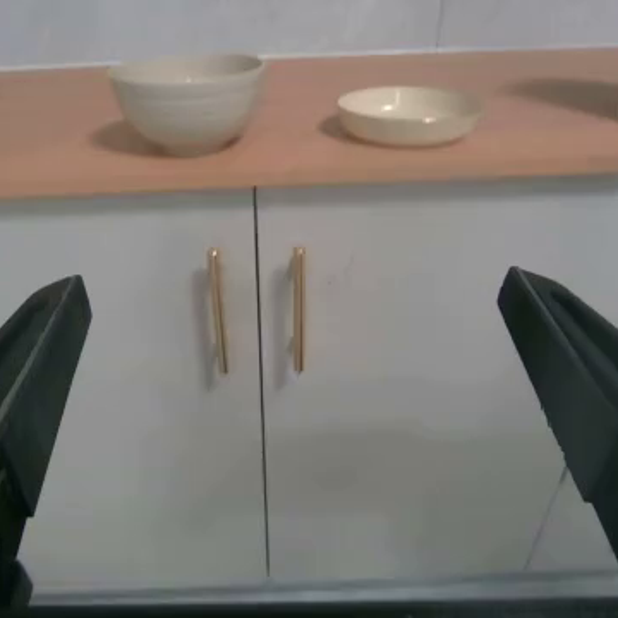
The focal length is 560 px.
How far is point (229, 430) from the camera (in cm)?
68.5
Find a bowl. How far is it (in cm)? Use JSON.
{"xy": [186, 96], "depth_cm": 46.1}
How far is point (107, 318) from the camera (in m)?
0.585
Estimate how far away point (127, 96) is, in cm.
47.0
